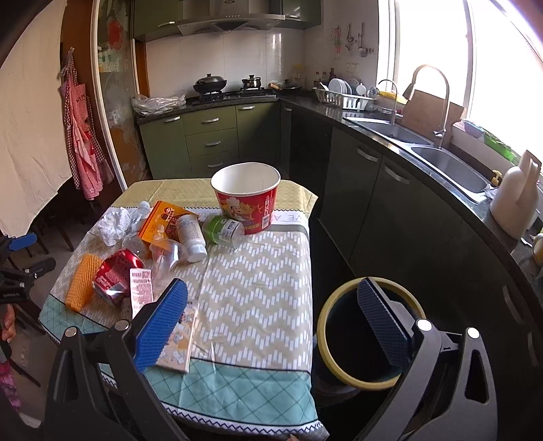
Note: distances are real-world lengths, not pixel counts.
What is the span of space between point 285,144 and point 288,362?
5.714 ft

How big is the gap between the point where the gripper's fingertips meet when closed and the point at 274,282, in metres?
0.232

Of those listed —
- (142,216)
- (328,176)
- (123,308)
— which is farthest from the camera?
(328,176)

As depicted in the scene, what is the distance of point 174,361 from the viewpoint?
22.8 cm

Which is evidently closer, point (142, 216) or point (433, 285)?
point (142, 216)

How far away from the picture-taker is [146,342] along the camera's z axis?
0.063m

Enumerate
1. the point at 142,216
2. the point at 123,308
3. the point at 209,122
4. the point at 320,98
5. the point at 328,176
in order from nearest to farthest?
the point at 123,308
the point at 142,216
the point at 328,176
the point at 320,98
the point at 209,122

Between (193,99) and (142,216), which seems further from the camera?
(193,99)

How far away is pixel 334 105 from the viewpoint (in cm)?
126.2

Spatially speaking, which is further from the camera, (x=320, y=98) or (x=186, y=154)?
(x=186, y=154)

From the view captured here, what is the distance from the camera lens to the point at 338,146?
984mm

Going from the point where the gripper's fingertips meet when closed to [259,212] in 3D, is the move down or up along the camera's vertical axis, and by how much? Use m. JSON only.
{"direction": "up", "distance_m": 0.058}

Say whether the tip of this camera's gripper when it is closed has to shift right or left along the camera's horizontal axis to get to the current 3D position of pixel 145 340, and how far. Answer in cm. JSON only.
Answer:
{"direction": "left", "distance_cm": 5.1}

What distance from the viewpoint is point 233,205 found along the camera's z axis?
382 millimetres

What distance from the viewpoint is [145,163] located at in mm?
1616

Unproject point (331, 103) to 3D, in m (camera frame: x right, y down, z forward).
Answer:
(0.442, -0.868, 1.287)

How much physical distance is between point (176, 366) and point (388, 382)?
33.7cm

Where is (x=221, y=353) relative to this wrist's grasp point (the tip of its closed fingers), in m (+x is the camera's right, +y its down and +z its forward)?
(-0.072, 0.152, 0.127)

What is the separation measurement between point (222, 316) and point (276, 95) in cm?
186.5

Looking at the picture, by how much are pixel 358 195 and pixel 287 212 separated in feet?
1.885

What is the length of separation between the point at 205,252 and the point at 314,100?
1608mm

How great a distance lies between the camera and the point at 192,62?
154.8 centimetres

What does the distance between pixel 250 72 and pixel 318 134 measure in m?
1.341

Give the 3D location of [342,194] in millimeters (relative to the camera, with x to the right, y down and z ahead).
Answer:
(384, -156, 1060)

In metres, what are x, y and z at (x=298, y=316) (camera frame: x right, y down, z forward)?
(0.045, 0.145, 0.303)

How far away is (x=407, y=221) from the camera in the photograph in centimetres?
63.9

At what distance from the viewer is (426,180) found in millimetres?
512
